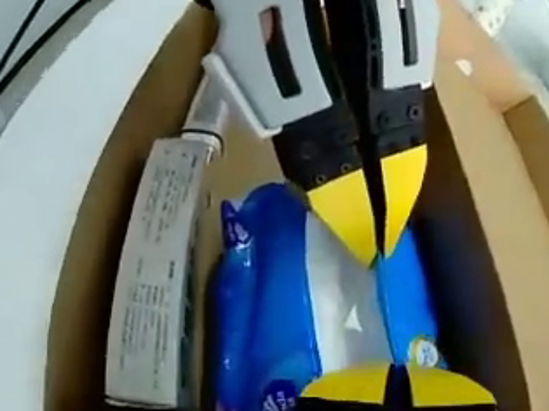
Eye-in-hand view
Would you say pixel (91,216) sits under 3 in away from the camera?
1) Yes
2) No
2
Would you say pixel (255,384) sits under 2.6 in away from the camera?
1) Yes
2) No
2
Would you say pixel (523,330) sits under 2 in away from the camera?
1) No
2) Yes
1
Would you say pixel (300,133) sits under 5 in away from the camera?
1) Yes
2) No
1
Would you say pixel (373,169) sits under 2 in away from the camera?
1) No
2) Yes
1
